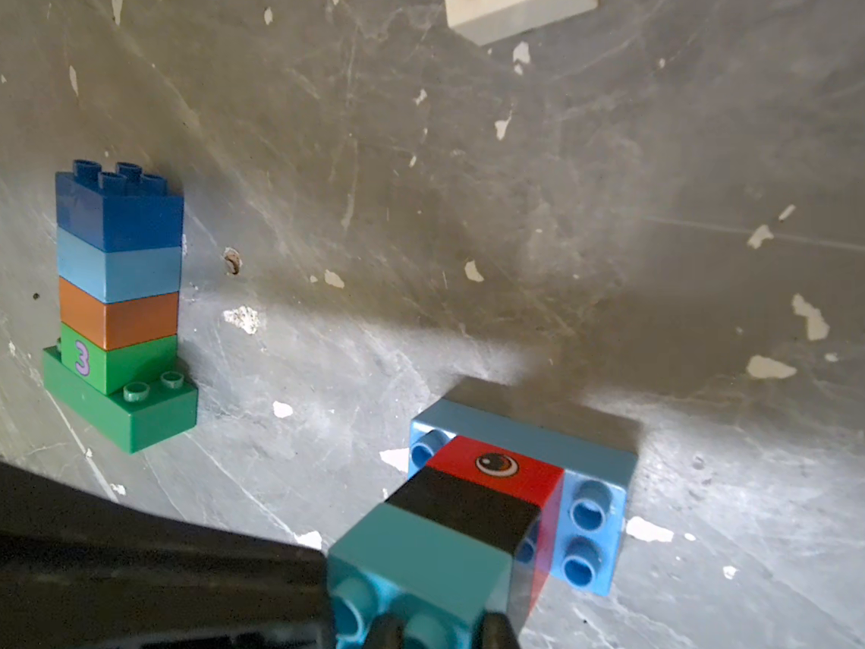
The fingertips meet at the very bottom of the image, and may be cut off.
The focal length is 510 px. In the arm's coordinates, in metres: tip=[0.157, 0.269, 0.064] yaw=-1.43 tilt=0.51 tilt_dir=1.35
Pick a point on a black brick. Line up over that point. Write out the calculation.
Black brick: pixel (466, 515)
Going straight down, the gripper lands at: (433, 641)
Gap right in the picture ~ -0.001 m
Gap up in the picture ~ 0.014 m
Picture right, in the arm's axes = (cos(yaw), sin(yaw)) = (cos(-1.43), sin(-1.43)) = (0.140, -0.990)
Picture up, in the arm's axes = (-sin(yaw), cos(yaw)) = (0.990, 0.140)
Move = gap right * picture right + gap up * picture up = -0.001 * (0.140, -0.990) + 0.014 * (0.990, 0.140) = (0.014, 0.003) m
New position = tip + move = (0.157, 0.269) + (0.014, 0.003) = (0.171, 0.272) m
Length of the move = sqrt(0.014**2 + 0.003**2) = 0.014 m
Lined up before the move (within 0.02 m)? 0.014 < 0.02, so yes
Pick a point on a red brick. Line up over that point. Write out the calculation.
Red brick: pixel (489, 467)
Going straight down, the gripper lands at: (433, 641)
Gap right in the picture ~ -0.004 m
Gap up in the picture ~ 0.016 m
Picture right, in the arm's axes = (cos(yaw), sin(yaw)) = (cos(-1.43), sin(-1.43)) = (0.140, -0.990)
Picture up, in the arm's axes = (-sin(yaw), cos(yaw)) = (0.990, 0.140)
Move = gap right * picture right + gap up * picture up = -0.004 * (0.140, -0.990) + 0.016 * (0.990, 0.140) = (0.015, 0.006) m
New position = tip + move = (0.157, 0.269) + (0.015, 0.006) = (0.172, 0.275) m
Length of the move = sqrt(0.015**2 + 0.006**2) = 0.016 m
Lined up before the move (within 0.02 m)? 0.016 < 0.02, so yes
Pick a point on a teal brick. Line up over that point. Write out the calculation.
Teal brick: pixel (419, 562)
Going straight down, the gripper lands at: (433, 641)
Gap right in the picture ~ -0.003 m
Gap up in the picture ~ 0.015 m
Picture right, in the arm's axes = (cos(yaw), sin(yaw)) = (cos(-1.43), sin(-1.43)) = (0.140, -0.990)
Picture up, in the arm's axes = (-sin(yaw), cos(yaw)) = (0.990, 0.140)
Move = gap right * picture right + gap up * picture up = -0.003 * (0.140, -0.990) + 0.015 * (0.990, 0.140) = (0.014, 0.005) m
New position = tip + move = (0.157, 0.269) + (0.014, 0.005) = (0.171, 0.274) m
Length of the move = sqrt(0.014**2 + 0.005**2) = 0.015 m
Lined up before the move (within 0.02 m)? 0.015 < 0.02, so yes
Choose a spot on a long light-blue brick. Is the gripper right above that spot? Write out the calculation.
Long light-blue brick: pixel (592, 515)
Going straight down, the gripper lands at: (433, 641)
Gap right in the picture ~ 0.020 m
Gap up in the picture ~ 0.003 m
Picture right, in the arm's axes = (cos(yaw), sin(yaw)) = (cos(-1.43), sin(-1.43)) = (0.140, -0.990)
Picture up, in the arm's axes = (-sin(yaw), cos(yaw)) = (0.990, 0.140)
Move = gap right * picture right + gap up * picture up = 0.020 * (0.140, -0.990) + 0.003 * (0.990, 0.140) = (0.006, -0.019) m
New position = tip + move = (0.157, 0.269) + (0.006, -0.019) = (0.163, 0.250) m
Length of the move = sqrt(0.006**2 + (-0.019)**2) = 0.01992 m
Lined up (within 0.02 m)? 0.01992 < 0.02, so yes
